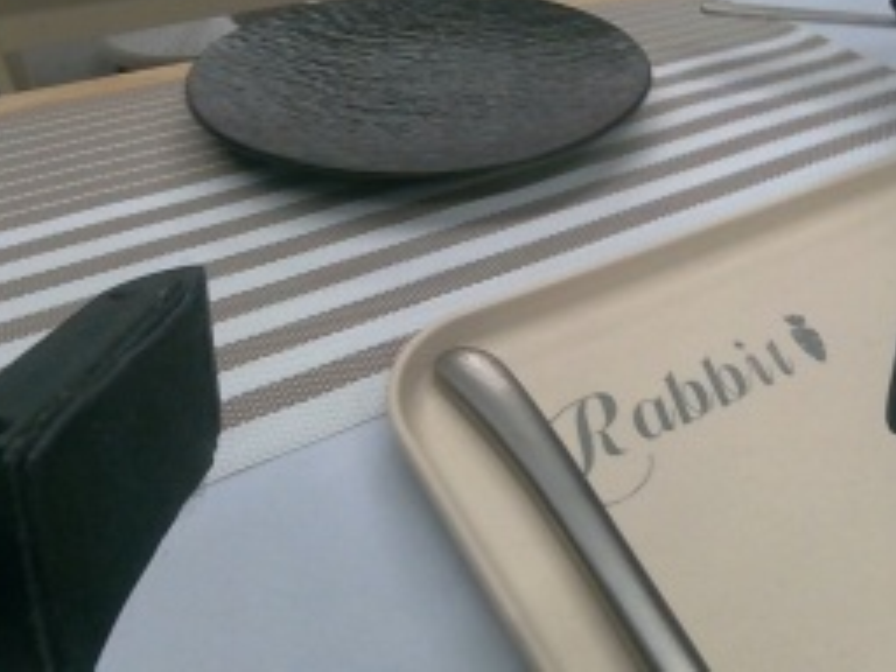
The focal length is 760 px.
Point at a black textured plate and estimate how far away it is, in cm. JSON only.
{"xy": [421, 82], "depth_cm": 36.2}
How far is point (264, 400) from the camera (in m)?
0.206
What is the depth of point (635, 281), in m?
0.241
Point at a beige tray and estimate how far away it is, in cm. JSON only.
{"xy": [820, 572], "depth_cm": 16.2}
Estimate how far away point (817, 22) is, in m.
0.444
